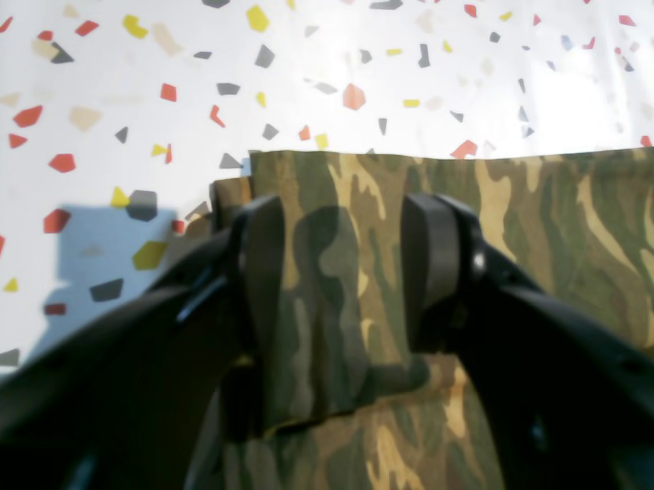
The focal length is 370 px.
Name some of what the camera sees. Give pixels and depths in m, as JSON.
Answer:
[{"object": "T-shirt", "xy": [590, 239], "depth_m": 0.184}]

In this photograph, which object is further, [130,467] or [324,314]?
[324,314]

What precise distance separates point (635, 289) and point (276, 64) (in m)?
0.215

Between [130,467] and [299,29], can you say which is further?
[299,29]

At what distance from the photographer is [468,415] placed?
16.6 cm

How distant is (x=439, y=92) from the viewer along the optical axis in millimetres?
193

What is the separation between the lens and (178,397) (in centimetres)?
7.3

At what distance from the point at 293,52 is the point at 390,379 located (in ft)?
0.534

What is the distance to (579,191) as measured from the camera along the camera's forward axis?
0.188m

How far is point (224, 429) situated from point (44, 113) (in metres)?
0.154

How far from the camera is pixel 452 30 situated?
7.87 inches

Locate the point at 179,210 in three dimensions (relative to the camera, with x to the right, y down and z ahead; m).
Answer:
(-0.064, -0.015, 0.167)

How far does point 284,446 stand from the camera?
0.155 meters

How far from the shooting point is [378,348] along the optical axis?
0.531 feet

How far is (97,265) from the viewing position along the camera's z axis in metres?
0.158

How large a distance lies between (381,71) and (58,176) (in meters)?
0.156

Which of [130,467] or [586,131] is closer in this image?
[130,467]

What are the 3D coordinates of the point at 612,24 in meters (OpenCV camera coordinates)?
(0.177, -0.138, 0.217)
